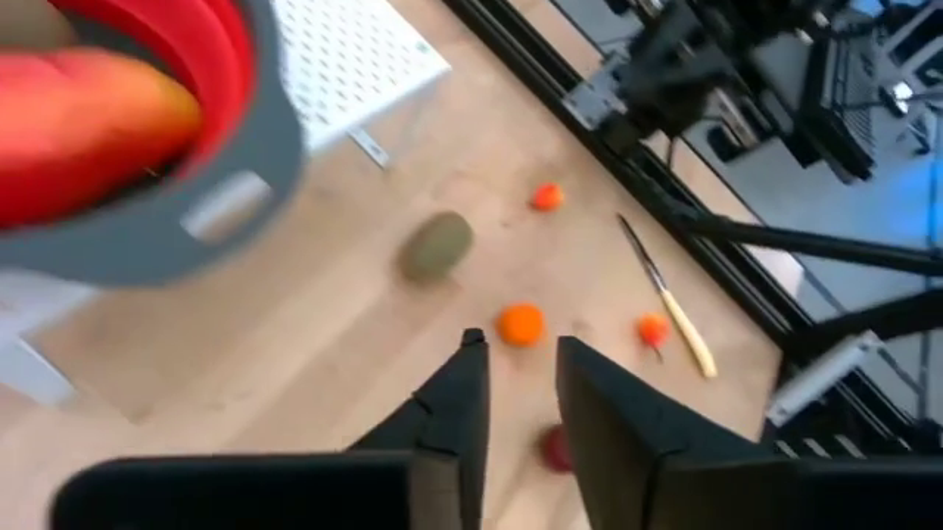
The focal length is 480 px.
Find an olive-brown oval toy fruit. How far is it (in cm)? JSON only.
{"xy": [436, 248], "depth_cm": 41.1}
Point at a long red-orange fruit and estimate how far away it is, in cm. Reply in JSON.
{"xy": [99, 117], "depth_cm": 18.5}
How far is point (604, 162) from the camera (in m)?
0.616
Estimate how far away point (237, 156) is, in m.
0.172
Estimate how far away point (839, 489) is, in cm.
3.5
